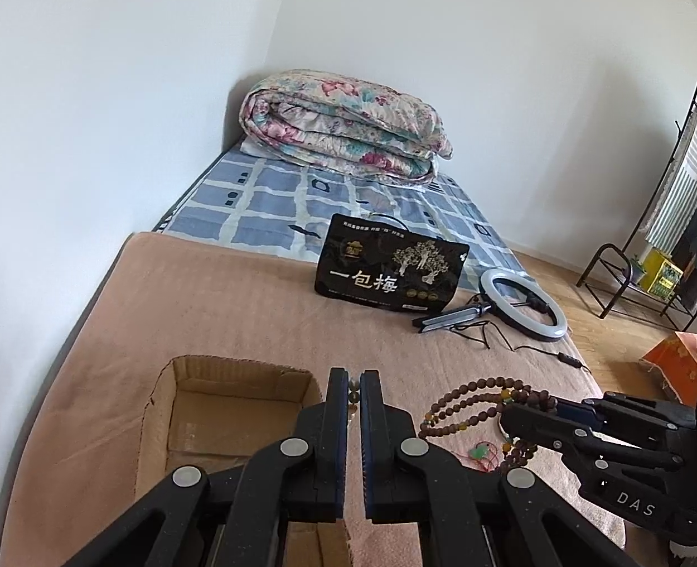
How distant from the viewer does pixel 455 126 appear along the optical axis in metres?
1.514

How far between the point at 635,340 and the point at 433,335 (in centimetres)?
193.0

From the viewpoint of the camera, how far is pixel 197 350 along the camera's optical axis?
1.355ft

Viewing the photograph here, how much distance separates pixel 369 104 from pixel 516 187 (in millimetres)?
1124

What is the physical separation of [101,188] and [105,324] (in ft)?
0.643

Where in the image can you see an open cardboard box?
[194, 386]

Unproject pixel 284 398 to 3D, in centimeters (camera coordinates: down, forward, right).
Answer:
(13.4, 38.5, -7.6)

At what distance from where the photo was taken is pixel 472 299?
701 millimetres

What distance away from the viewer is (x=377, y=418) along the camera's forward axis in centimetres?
9.0

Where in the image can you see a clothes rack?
(685, 230)

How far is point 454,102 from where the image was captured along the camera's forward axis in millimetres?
1440

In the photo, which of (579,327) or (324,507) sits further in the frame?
(579,327)

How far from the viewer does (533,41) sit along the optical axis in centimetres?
121.9

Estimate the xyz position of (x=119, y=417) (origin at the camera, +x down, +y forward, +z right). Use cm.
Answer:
(14.7, 29.9, -25.5)

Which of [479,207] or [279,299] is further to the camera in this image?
[479,207]

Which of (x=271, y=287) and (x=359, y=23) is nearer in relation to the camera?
(x=271, y=287)

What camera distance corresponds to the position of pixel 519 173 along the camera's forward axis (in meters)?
1.666

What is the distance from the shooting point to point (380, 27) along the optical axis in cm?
121.6

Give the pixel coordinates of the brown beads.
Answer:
(473,403)

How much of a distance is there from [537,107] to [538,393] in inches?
71.63
